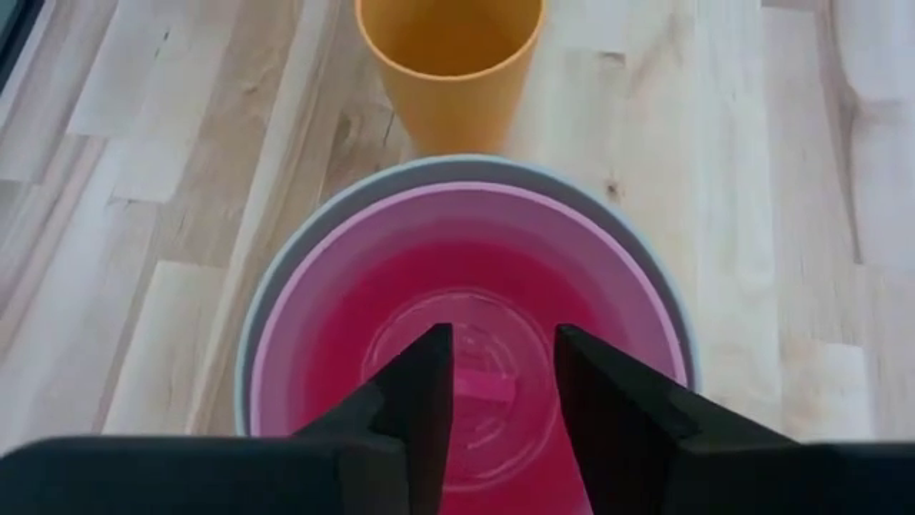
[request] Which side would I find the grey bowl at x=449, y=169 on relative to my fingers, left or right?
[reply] Left.
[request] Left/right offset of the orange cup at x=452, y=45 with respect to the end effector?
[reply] Left 1.5 cm.
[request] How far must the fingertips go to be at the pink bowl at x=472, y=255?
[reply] Roughly 9.0 cm.
